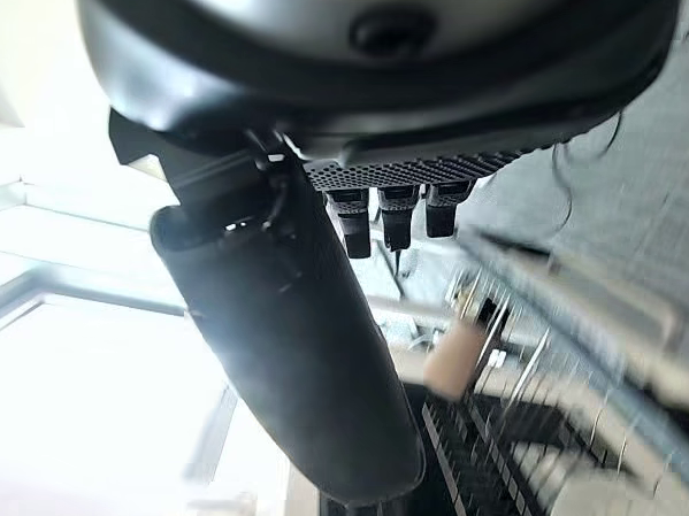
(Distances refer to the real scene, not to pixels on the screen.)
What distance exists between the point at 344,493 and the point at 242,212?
6.4 cm

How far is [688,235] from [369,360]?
39.72 inches

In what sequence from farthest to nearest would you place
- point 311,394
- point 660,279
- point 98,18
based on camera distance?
point 660,279
point 311,394
point 98,18

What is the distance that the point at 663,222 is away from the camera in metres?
0.81

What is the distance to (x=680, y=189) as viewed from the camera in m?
0.79

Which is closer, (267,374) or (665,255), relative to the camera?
(267,374)

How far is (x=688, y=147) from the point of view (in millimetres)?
786

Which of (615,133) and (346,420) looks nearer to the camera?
(346,420)

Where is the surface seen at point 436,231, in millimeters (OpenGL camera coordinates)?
(46, 13, -173)

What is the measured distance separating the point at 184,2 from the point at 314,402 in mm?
64

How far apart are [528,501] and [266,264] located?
64.5 cm

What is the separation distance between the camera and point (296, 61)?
48mm

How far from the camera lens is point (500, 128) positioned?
56 mm

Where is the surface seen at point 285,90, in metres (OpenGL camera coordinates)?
(-0.008, 0.023, -0.049)

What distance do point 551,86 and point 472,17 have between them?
1.6 centimetres

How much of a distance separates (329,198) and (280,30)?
100 mm

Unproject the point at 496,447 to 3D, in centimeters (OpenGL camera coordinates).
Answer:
(26.1, -32.7, -58.2)

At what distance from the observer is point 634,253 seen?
2.821 ft

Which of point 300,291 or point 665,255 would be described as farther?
point 665,255

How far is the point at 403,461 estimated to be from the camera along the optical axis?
0.08 m

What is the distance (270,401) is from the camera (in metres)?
0.07

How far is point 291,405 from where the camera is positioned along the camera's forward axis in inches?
2.58

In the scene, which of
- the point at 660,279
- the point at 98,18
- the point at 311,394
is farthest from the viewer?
the point at 660,279
